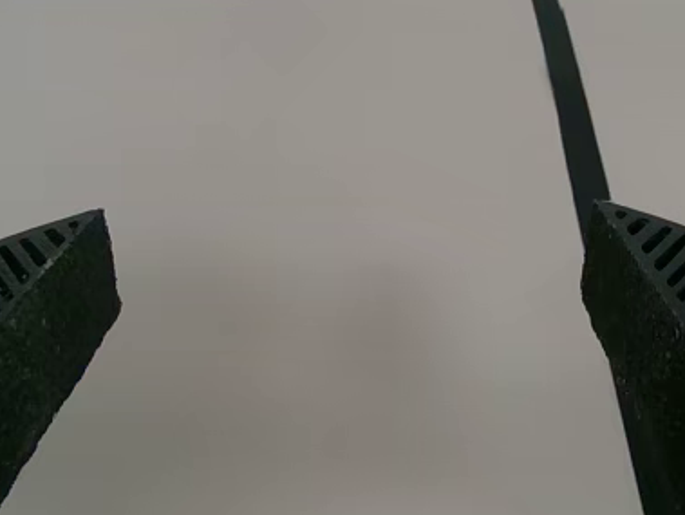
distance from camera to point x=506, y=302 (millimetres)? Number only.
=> 335
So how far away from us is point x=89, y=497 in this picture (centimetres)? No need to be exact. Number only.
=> 29
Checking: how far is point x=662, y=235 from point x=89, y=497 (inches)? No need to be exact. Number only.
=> 10
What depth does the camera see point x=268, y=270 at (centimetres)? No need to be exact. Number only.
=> 35
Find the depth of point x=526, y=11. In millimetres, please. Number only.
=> 465
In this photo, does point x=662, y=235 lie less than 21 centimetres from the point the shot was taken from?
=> Yes.
